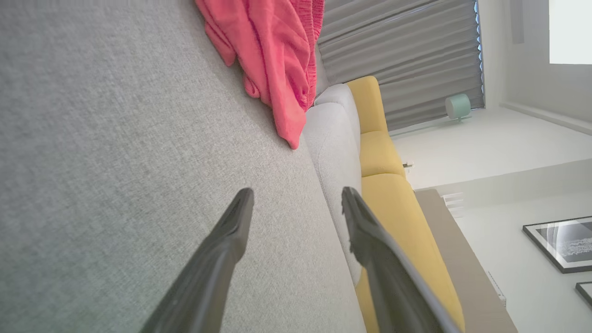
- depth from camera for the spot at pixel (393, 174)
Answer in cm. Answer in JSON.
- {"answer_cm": 168.5}
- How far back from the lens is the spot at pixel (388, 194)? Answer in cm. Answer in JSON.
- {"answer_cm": 143.3}
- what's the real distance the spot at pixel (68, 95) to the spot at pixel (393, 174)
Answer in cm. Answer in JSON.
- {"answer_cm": 179.2}
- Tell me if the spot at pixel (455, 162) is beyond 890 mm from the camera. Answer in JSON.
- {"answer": true}
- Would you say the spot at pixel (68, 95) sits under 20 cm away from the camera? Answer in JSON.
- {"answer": true}
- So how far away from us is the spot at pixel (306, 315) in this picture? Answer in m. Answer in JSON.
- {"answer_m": 0.248}
